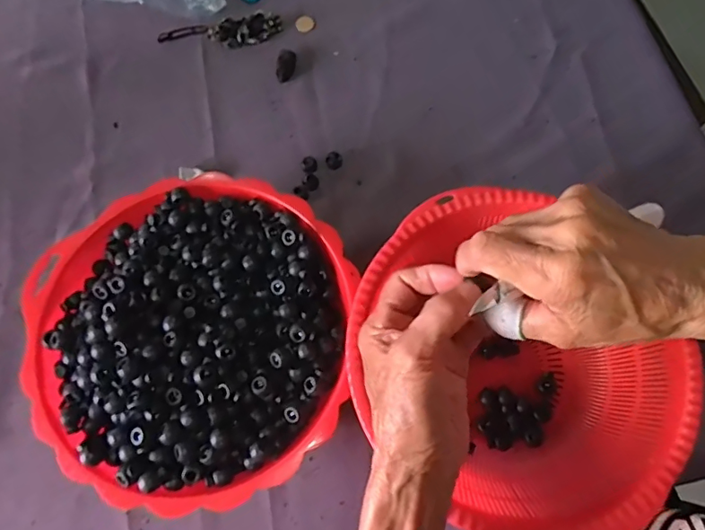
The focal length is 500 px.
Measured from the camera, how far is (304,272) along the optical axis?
15.19 inches

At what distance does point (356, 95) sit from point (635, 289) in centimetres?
36.8

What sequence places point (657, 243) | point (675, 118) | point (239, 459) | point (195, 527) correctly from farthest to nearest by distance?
point (675, 118), point (195, 527), point (239, 459), point (657, 243)

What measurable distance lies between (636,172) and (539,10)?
0.706 feet

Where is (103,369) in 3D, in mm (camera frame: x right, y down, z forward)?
(-174, 73, 352)

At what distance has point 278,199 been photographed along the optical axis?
40.7 centimetres

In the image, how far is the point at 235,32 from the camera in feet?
1.739

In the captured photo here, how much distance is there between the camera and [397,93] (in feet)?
1.696

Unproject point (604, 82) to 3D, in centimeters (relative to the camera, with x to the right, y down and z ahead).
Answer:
(25.1, -18.1, 49.5)

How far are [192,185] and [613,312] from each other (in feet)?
1.058

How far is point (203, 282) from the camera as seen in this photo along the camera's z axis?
0.387 metres

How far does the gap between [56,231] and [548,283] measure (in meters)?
0.454

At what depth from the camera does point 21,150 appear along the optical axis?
50.9 centimetres

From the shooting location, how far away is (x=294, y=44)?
0.542 meters

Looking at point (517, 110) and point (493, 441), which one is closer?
point (493, 441)

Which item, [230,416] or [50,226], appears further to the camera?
[50,226]

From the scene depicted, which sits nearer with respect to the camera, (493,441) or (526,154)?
(493,441)

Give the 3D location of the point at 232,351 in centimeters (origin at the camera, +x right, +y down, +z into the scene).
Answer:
(-8.6, 6.2, 36.1)

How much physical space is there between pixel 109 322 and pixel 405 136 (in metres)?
0.316

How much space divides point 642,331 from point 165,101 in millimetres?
485

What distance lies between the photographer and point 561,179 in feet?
1.520

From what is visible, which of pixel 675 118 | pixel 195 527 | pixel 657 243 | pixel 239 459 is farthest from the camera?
pixel 675 118

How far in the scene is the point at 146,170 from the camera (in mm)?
502
